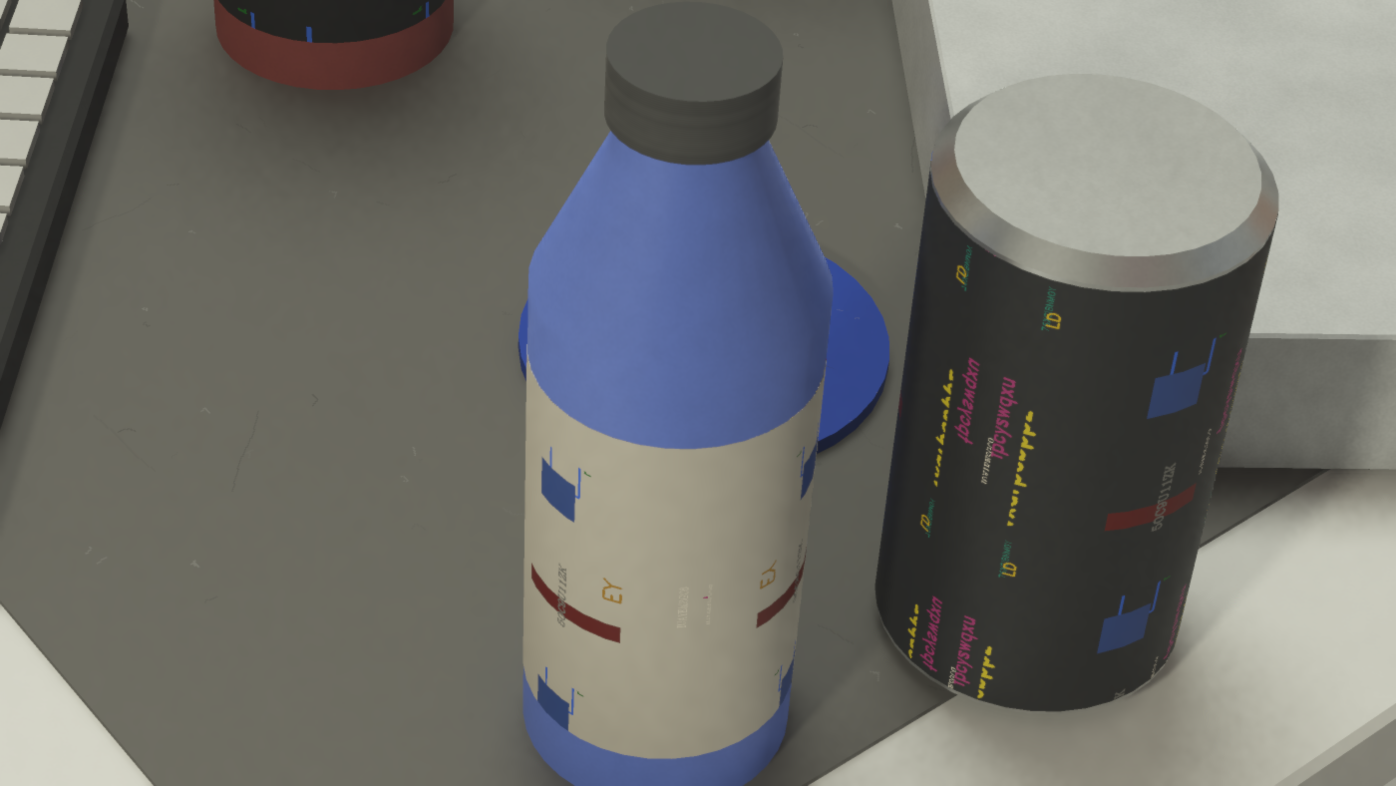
Is it the can seen at column 1067, row 386 or pixel column 82, row 21 that's closer to the camera? Answer in a sentence. Answer: Of the can seen at column 1067, row 386 and pixel column 82, row 21, the shallower in depth is the can seen at column 1067, row 386.
Is it the bottle seen at column 672, row 419 or pixel column 98, row 81 that's closer to the camera? Answer in a sentence. Answer: Of the bottle seen at column 672, row 419 and pixel column 98, row 81, the shallower in depth is the bottle seen at column 672, row 419.
Is it pixel column 1147, row 377 or pixel column 818, row 523 that's closer to the camera? Answer in a sentence. Answer: Of pixel column 1147, row 377 and pixel column 818, row 523, the shallower in depth is pixel column 1147, row 377.
